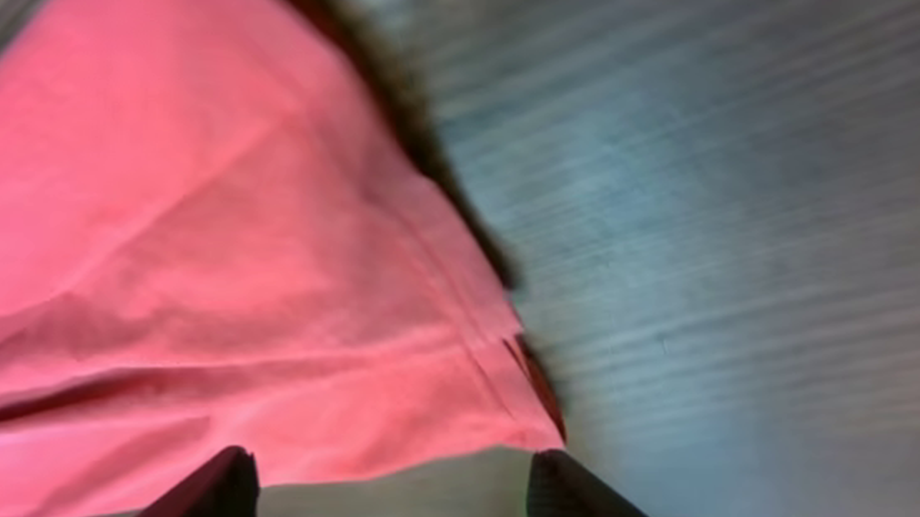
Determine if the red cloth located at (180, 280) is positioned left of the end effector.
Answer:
Yes
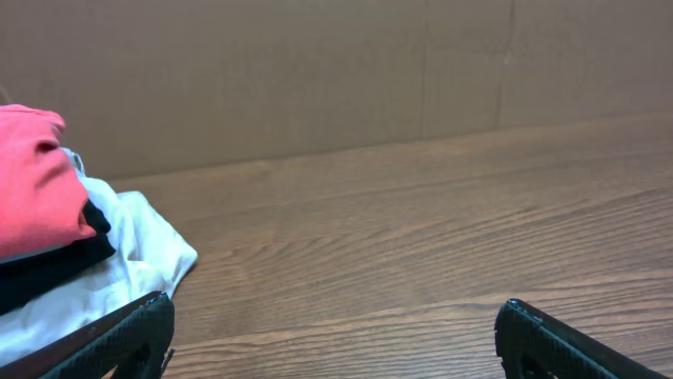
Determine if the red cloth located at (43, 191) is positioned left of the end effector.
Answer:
Yes
